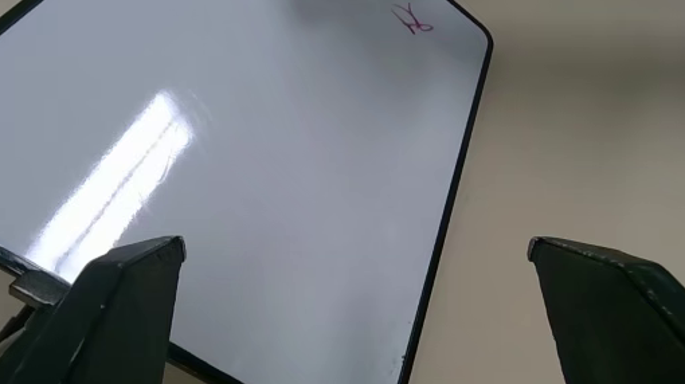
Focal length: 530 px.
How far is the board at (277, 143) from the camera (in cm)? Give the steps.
Physical size ≈ 19.0 cm
Opposite edges: (21, 2), (442, 235)
Apparent size = √((442 - 21)² + (235 - 2)²) = 481 px
Depth = focal length · physical size / apparent size = 530 · 19.0 / 481 = 20.9 cm
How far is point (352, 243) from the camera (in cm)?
21.5
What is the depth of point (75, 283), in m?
0.07
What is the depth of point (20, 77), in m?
0.17
